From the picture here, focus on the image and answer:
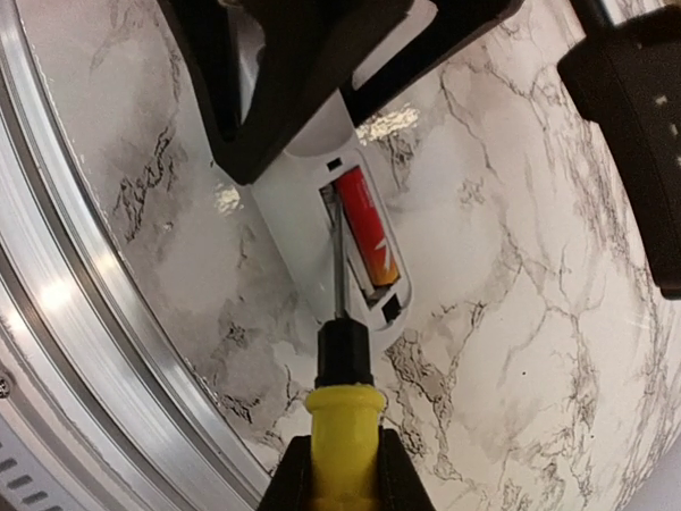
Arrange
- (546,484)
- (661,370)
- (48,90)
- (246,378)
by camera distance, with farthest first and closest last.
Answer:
(661,370) → (546,484) → (246,378) → (48,90)

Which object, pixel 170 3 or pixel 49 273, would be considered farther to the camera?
pixel 49 273

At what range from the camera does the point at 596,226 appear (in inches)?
8.63

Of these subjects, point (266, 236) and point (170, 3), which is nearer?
point (170, 3)

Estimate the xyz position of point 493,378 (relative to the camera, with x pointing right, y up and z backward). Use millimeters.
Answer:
(86, -69, -203)

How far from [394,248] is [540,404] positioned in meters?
0.176

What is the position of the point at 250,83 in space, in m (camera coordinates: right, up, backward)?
(-0.024, 0.047, -0.098)

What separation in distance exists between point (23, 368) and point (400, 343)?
0.164m

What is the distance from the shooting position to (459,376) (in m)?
0.193

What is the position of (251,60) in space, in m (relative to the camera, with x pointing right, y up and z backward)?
(-0.024, 0.052, -0.095)

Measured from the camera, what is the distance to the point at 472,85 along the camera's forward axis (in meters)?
0.168

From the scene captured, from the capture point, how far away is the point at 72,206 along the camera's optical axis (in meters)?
0.117

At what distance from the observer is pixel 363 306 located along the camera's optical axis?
0.437ft

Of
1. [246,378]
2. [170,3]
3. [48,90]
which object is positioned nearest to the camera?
[170,3]

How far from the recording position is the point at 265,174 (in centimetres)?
11.3

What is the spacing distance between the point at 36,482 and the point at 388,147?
221mm

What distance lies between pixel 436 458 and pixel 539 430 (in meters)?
0.093

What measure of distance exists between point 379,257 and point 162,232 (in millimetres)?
78

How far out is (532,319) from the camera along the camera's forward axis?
20.7 cm

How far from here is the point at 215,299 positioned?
0.142 meters

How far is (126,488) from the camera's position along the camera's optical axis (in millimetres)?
138

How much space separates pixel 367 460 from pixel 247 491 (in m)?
0.120

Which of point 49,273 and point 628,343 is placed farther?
point 628,343
